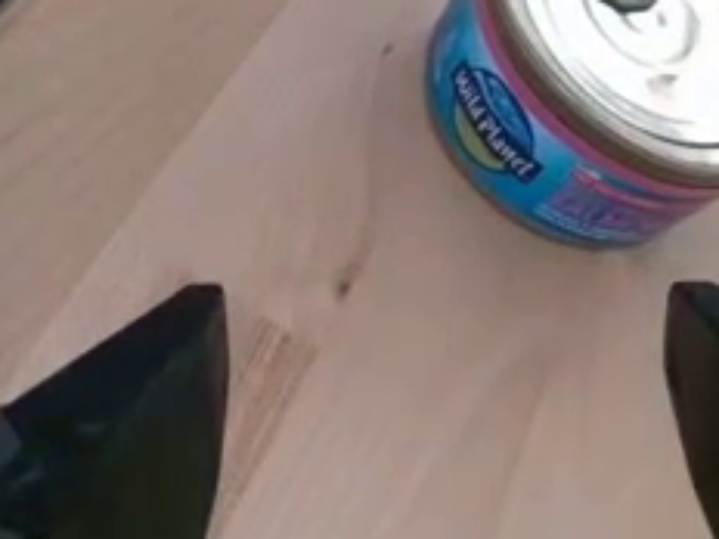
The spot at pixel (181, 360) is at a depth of 9 cm.
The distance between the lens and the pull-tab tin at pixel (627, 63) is 22 cm.
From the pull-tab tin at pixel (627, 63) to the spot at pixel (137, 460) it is 17 cm.
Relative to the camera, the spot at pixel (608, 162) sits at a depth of 21 cm.
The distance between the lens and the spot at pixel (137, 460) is 8 cm.
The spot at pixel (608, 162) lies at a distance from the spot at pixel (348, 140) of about 6 cm.
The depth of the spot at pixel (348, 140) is 23 cm.
